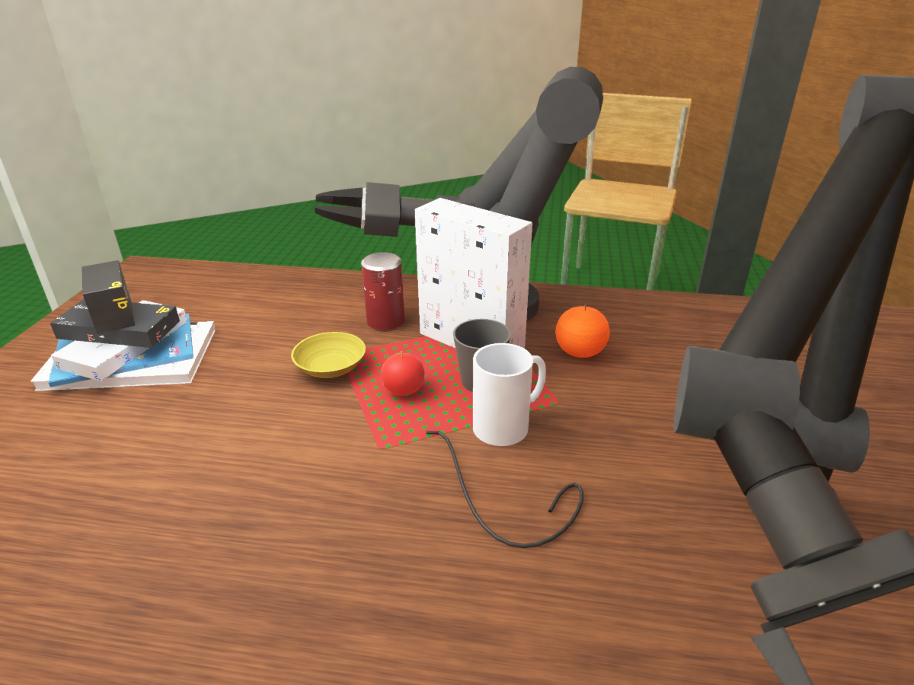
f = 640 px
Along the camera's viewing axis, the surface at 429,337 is 42.5 inches out.
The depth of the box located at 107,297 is 36.2 inches.
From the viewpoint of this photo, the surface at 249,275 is 50.5 inches away.
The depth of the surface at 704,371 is 18.6 inches.
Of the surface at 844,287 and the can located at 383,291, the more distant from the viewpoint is the can located at 383,291.
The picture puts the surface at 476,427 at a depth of 33.8 inches.
